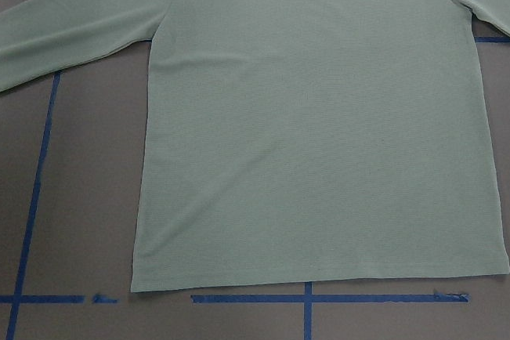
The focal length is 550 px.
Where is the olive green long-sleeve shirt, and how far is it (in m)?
(314, 111), 0.850 m
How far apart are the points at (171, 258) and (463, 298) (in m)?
0.411
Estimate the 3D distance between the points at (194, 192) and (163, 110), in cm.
14.2
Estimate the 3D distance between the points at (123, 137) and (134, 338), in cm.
28.7
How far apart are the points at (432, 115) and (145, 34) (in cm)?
47.7
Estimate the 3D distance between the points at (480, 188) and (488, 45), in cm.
24.2
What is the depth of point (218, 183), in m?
0.804
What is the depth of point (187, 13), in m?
0.912
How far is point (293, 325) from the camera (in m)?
0.746
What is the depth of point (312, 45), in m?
0.895
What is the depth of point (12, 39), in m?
0.891
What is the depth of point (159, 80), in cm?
86.6
